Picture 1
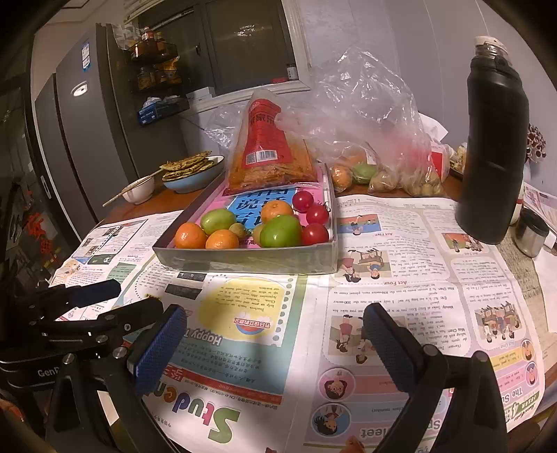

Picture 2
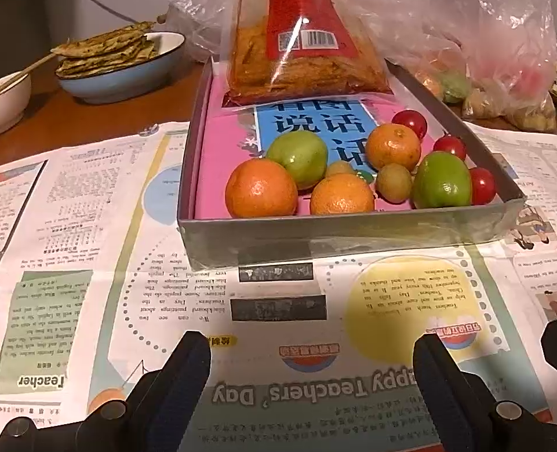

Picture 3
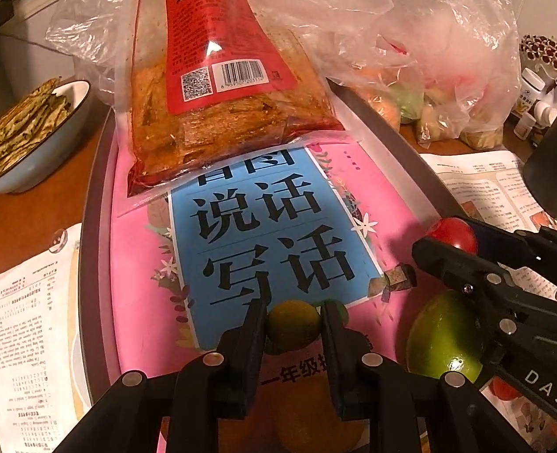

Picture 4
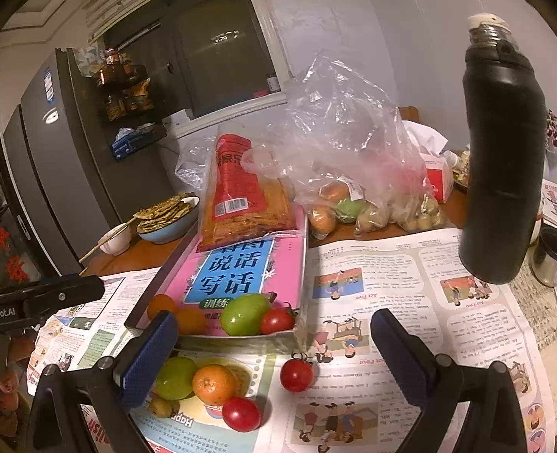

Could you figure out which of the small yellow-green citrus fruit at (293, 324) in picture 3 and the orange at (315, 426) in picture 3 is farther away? the small yellow-green citrus fruit
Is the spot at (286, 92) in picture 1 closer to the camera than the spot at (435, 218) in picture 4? no
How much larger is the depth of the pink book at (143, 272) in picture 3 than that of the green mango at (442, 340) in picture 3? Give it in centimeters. 5.5 cm
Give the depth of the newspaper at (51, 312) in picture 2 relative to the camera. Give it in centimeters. 18.5 cm
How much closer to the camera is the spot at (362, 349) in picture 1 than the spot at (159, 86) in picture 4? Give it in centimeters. 108.1 cm
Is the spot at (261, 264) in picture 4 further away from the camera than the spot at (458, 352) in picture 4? yes
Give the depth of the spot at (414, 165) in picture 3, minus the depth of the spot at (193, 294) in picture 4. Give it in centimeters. -12.3 cm
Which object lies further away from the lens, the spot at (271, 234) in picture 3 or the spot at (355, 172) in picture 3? the spot at (355, 172) in picture 3
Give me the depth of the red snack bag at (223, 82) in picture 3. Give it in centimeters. 16.3 cm
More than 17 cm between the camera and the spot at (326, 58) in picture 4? yes
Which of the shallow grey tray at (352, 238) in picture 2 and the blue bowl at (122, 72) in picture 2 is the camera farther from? the blue bowl
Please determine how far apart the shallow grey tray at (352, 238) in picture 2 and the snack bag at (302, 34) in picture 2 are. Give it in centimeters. 23.2 cm
